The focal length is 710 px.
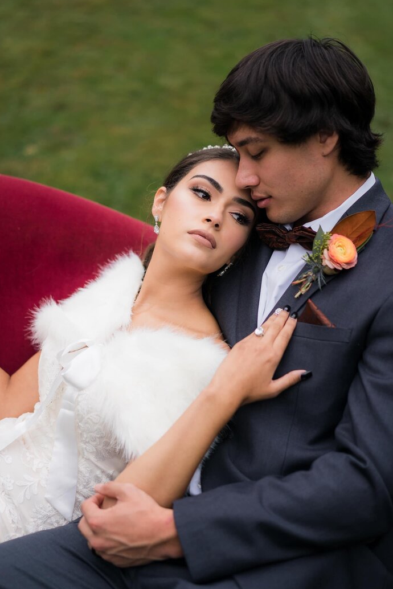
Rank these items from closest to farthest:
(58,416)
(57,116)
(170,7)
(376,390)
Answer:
(376,390) → (58,416) → (57,116) → (170,7)

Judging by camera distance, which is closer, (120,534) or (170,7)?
(120,534)

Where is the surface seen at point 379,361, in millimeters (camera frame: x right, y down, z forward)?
(565, 206, 2208)

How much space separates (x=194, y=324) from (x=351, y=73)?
1.10 m

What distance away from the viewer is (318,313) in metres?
2.34

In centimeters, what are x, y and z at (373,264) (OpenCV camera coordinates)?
(58, -10, 235)

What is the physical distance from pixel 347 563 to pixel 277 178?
1308mm

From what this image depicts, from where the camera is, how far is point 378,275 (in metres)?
2.31

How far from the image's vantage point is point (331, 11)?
880 cm

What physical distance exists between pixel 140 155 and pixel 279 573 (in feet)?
16.3

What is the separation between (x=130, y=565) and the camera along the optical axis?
88.6 inches

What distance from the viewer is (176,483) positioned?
2.28 metres

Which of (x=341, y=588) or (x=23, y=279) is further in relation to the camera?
(x=23, y=279)

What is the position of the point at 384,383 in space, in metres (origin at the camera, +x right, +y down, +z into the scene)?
(0.57, 0.27, 2.16)

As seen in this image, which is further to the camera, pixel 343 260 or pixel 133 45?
pixel 133 45

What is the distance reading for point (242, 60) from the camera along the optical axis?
2635 mm

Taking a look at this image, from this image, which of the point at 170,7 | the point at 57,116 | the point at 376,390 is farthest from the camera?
the point at 170,7

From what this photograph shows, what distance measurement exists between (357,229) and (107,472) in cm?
126

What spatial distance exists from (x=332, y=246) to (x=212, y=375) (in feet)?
2.10

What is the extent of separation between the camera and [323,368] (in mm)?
2327

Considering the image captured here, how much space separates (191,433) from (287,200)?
0.92 metres

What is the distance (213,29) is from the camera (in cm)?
838

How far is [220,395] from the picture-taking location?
229 cm
